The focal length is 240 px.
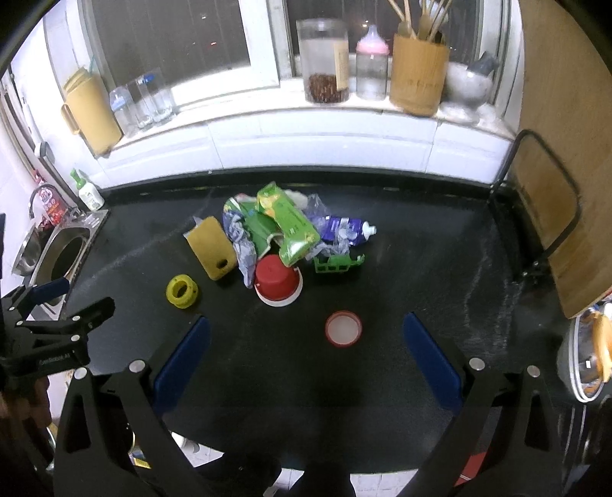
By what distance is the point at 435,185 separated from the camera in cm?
43.4

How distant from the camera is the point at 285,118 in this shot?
0.380 meters

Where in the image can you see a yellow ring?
(183, 291)

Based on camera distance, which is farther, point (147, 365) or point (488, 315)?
point (488, 315)

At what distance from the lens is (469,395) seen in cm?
5.1

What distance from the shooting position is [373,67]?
30.8 centimetres

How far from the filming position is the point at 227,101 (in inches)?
16.62

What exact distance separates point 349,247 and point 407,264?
10.2 cm

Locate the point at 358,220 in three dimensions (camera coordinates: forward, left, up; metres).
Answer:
(0.405, -0.090, 0.054)

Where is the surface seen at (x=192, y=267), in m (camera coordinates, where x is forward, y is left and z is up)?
(0.397, 0.213, -0.031)

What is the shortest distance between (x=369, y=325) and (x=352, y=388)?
3.69 inches

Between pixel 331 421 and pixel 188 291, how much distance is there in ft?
0.965

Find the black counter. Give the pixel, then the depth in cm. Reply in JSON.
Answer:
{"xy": [420, 267], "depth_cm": 36.0}

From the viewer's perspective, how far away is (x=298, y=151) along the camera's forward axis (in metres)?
0.440

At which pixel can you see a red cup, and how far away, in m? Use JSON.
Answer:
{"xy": [278, 280], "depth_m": 0.323}

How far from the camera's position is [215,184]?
1.686 ft

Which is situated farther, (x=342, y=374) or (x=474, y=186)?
(x=474, y=186)

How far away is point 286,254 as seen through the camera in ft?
1.058

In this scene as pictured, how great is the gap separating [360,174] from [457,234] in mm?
229

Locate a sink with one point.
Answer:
[58,264]

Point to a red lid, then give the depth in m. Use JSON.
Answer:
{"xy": [344, 328], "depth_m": 0.311}

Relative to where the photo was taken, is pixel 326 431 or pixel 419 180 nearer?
pixel 326 431
